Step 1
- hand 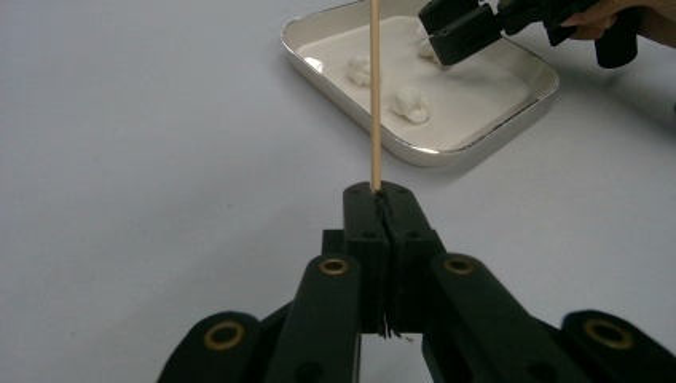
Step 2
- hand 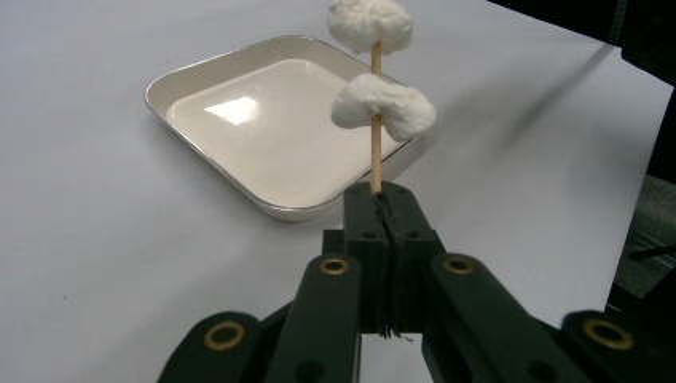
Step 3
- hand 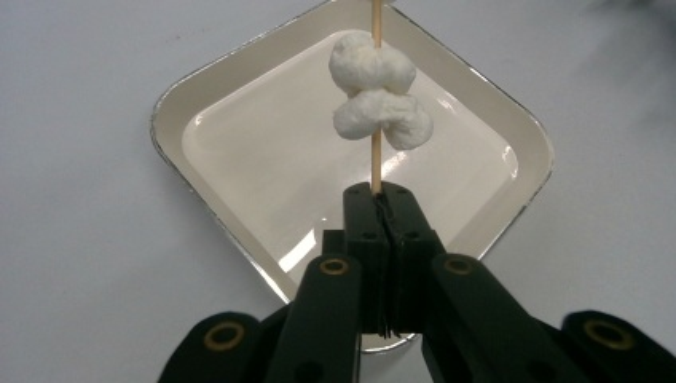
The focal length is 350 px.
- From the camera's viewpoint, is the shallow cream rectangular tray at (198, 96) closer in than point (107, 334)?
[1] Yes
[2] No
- [2]
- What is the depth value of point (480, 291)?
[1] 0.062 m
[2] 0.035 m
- [1]
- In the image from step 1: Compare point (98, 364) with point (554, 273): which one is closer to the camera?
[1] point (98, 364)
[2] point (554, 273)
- [1]
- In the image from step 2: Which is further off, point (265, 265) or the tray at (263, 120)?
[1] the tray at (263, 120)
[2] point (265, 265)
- [1]
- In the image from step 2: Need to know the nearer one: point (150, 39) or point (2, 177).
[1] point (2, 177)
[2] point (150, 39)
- [1]
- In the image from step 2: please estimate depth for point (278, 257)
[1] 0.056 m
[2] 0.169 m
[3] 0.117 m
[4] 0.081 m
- [2]
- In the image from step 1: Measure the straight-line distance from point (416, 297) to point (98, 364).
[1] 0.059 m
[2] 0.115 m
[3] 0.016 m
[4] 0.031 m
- [2]
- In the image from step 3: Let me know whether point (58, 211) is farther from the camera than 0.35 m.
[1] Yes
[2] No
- [2]
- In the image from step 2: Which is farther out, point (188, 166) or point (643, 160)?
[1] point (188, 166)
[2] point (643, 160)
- [2]
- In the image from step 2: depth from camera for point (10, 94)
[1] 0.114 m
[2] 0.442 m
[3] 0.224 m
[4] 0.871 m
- [3]
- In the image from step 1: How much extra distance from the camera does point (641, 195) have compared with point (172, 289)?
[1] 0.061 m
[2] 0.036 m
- [1]
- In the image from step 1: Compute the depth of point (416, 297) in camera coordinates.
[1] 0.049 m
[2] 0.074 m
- [2]
